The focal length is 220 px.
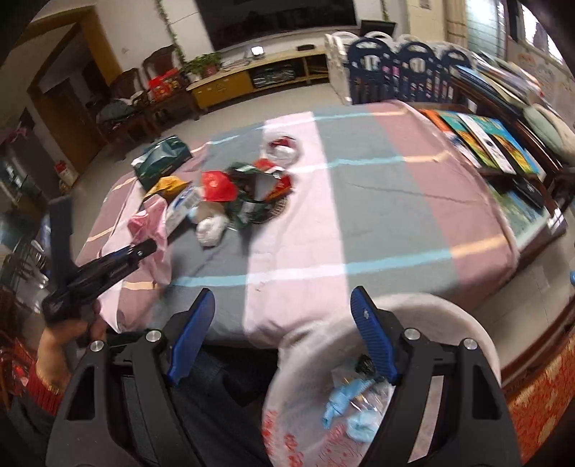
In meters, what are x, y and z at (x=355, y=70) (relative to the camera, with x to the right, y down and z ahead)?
(0.479, -1.101, 1.139)

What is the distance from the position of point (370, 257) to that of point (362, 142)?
0.872ft

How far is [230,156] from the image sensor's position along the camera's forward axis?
0.486 m

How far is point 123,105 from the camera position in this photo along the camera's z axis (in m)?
1.804

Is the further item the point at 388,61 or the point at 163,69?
the point at 163,69

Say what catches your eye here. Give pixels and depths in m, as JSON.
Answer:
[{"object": "white bin", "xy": [449, 316], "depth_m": 0.192}]

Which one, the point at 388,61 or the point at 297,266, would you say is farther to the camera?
the point at 388,61

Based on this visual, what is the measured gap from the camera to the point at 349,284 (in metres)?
0.256

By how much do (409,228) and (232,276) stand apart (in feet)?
0.849

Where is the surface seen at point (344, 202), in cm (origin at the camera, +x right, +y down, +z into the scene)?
(9.2, -4.8, 33.2)

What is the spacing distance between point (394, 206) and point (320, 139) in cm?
23.5

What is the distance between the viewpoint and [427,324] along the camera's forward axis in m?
0.219

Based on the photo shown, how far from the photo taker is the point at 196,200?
358 mm

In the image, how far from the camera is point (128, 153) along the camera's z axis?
2.258 m

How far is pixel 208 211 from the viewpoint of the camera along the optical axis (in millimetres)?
336

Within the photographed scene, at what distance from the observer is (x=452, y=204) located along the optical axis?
280 mm

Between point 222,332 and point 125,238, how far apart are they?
342 mm
